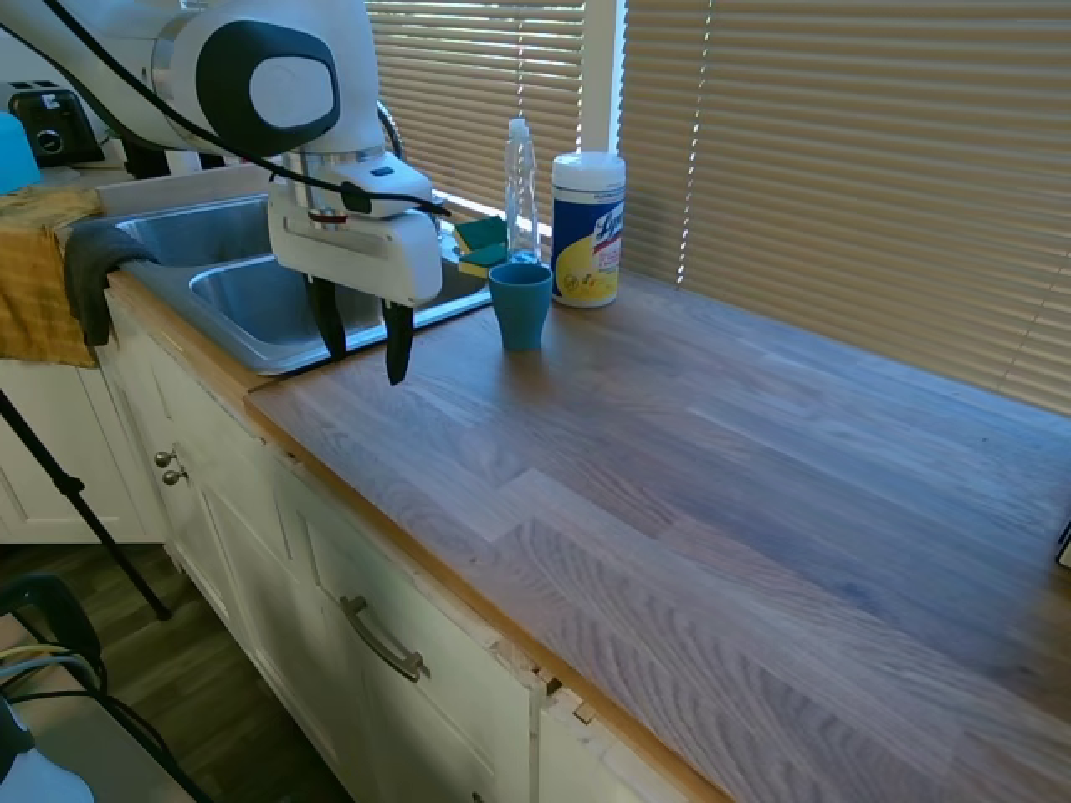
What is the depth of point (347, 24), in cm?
49.5
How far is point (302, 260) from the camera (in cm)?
63.5
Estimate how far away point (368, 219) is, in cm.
54.3
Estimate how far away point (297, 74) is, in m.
0.454
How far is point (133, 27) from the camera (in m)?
0.457
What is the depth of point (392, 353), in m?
0.627
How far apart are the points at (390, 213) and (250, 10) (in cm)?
15.9
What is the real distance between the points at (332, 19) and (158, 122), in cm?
14.5
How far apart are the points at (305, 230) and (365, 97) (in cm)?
14.5
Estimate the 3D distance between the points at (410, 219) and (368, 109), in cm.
9.3
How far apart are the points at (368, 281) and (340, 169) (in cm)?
9.8
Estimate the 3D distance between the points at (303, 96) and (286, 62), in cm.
2.3
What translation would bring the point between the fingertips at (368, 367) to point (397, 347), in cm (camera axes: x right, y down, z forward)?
4.0, -1.6, -5.2
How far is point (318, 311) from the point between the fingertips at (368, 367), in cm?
7.4
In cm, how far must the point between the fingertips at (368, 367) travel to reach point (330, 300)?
7.6
